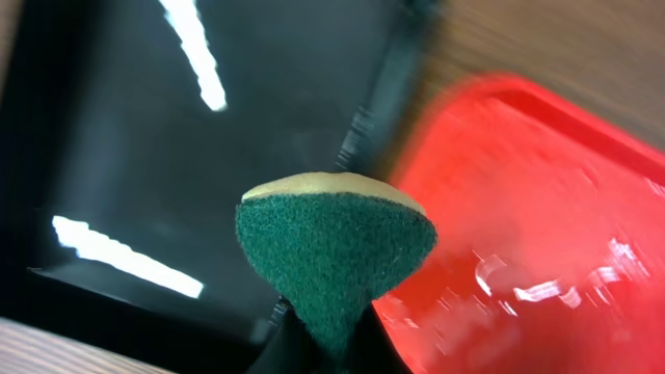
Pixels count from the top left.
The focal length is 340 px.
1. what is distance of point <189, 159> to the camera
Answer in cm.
It's roughly 21 cm from the lens.
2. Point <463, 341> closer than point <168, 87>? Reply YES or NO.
NO
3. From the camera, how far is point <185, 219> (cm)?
About 22 cm.
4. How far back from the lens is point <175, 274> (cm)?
23 cm.
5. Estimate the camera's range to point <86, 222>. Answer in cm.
22 cm from the camera.
